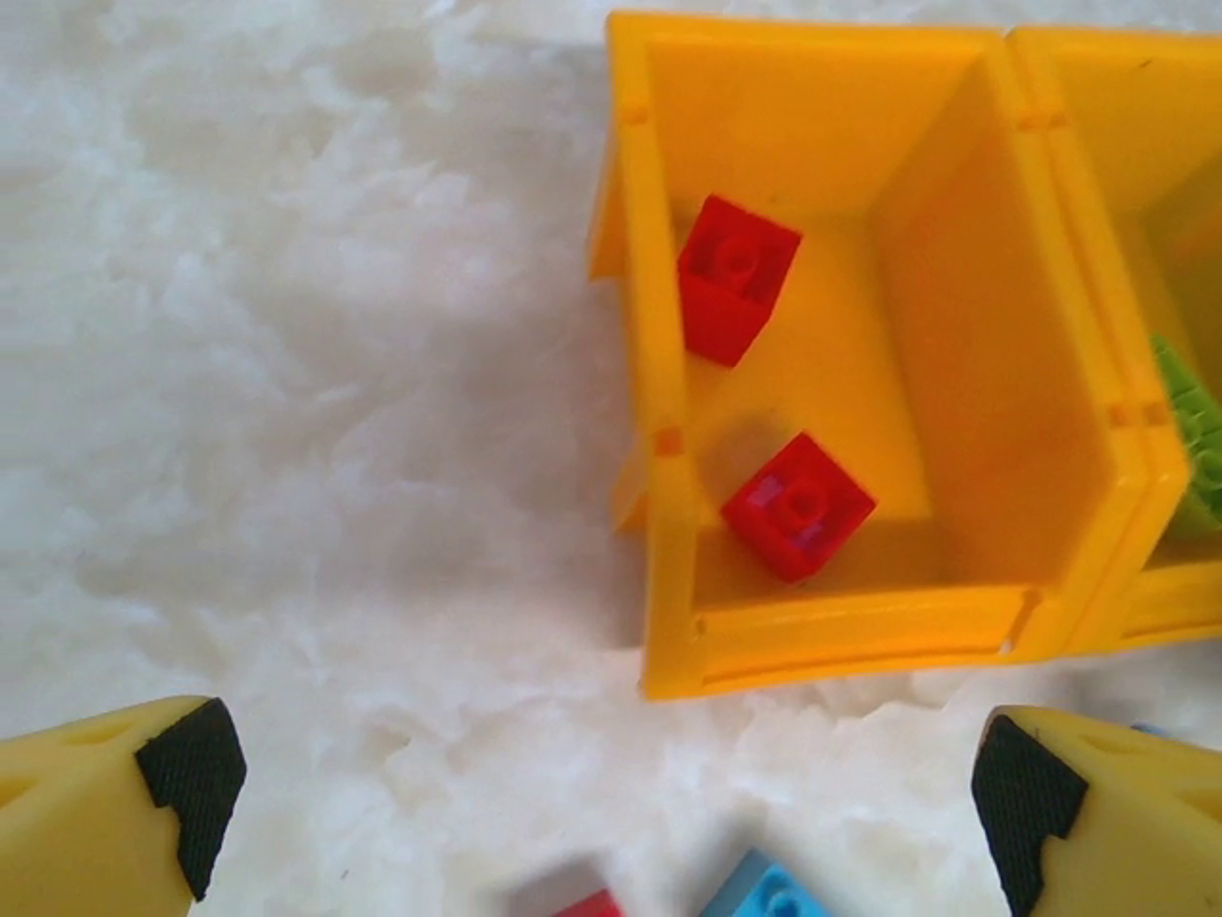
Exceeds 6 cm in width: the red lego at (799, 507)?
No
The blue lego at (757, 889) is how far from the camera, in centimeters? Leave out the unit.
19.6
